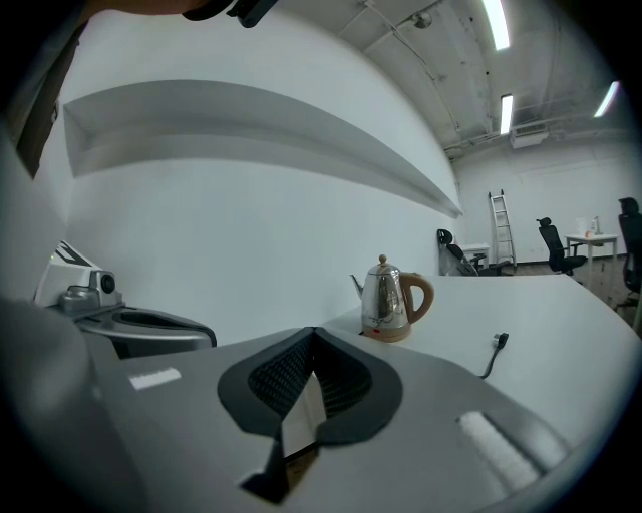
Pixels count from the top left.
From this vantage point, how far off is the point at <399, 308>?
Answer:
37.3 cm
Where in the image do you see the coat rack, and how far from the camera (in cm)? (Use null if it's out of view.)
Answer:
null
Where in the image do you see a kettle, and how far from the camera (in cm)? (Use null if it's out of view.)
Answer:
<392, 300>, 37.8 cm
